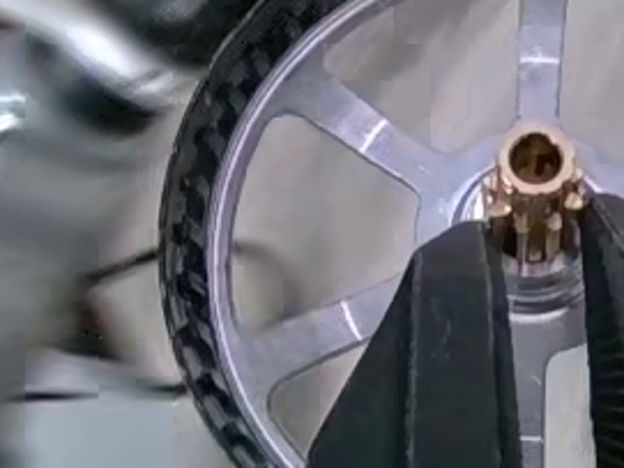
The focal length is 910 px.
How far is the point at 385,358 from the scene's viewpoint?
0.235 ft

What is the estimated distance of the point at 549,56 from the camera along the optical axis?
117 mm

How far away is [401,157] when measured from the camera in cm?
11.7

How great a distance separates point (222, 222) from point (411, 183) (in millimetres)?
25

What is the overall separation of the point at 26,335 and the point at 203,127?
0.203 meters

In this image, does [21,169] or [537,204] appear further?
[21,169]

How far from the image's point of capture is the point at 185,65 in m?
0.254

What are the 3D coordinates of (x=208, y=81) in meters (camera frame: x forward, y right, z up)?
(0.119, -0.013, 0.019)

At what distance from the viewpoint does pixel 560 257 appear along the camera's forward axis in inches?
4.01

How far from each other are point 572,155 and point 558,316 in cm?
2.4

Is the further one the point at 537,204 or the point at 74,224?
the point at 74,224

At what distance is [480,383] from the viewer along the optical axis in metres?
0.066

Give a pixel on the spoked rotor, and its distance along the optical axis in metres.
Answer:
(535, 261), 0.103 metres

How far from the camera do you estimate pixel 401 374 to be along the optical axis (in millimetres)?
69

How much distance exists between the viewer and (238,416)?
0.385ft

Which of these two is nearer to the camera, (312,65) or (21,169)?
(312,65)

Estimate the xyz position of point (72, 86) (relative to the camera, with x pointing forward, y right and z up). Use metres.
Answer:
(0.264, -0.066, 0.041)
